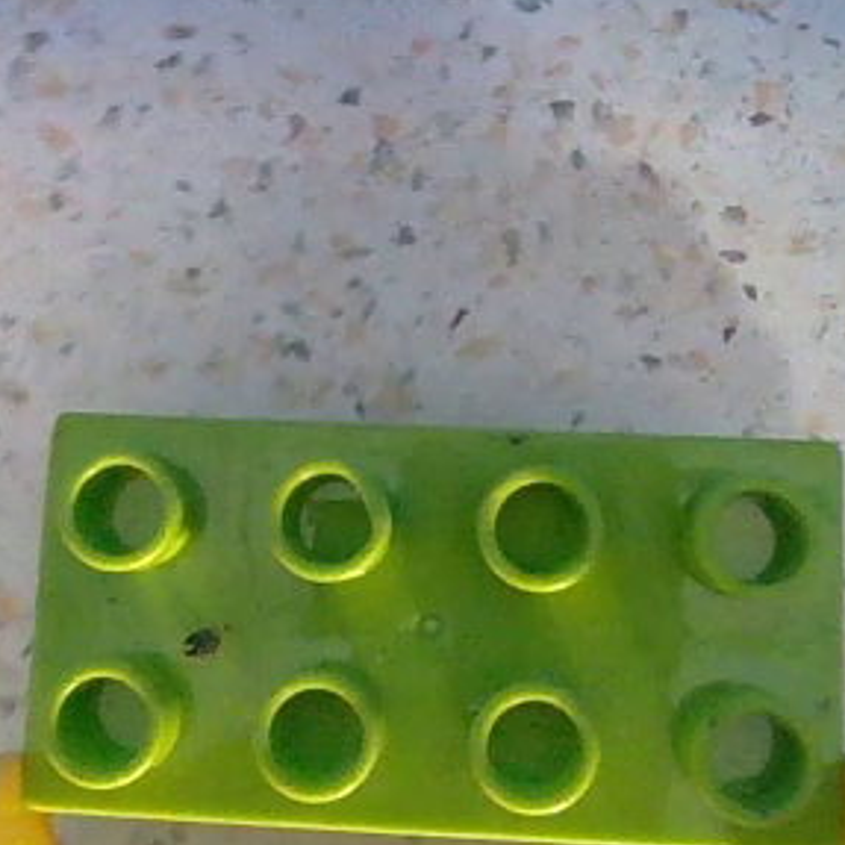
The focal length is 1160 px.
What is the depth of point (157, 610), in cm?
8.8
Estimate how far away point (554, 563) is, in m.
0.087
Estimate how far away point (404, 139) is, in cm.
12.0
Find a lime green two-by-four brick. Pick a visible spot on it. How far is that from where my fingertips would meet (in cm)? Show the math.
Where the fingertips would meet: pixel (433, 825), depth: about 9.3 cm
Lime green two-by-four brick: pixel (363, 628), depth: about 8.7 cm
Forward = object depth - fingertip depth = 8.7 - 9.3 = -0.6 cm
Right of the fingertips: about -0.5 cm
Down from the fingertips: about -1.7 cm
Straight-line distance = sqrt(forward^2 + right^2 + down^2) = sqrt((-0.6)^2 + (-0.5)^2 + (-1.7)^2) = 1.9 cm
